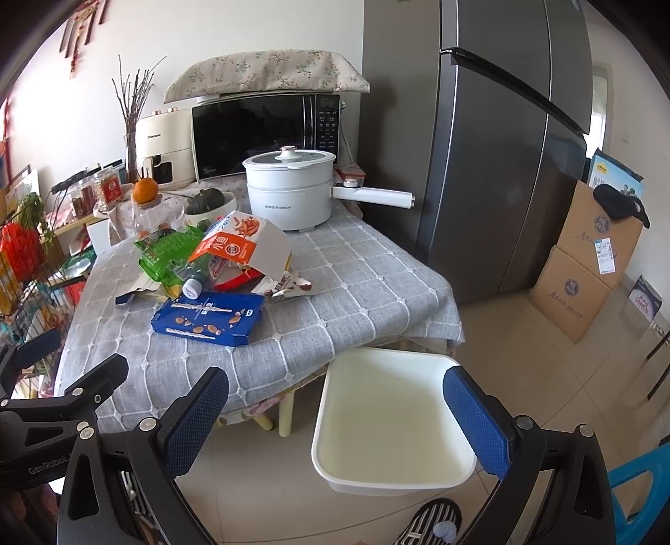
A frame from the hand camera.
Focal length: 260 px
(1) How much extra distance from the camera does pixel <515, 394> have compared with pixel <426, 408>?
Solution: Just about 144 mm.
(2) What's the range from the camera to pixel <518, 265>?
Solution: Roughly 842 mm.
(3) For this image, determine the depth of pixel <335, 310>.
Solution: Roughly 411 mm.
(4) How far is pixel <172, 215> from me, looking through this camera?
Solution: Maybe 626 mm.
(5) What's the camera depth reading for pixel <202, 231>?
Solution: I'd estimate 543 mm.
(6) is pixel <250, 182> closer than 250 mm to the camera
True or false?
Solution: False
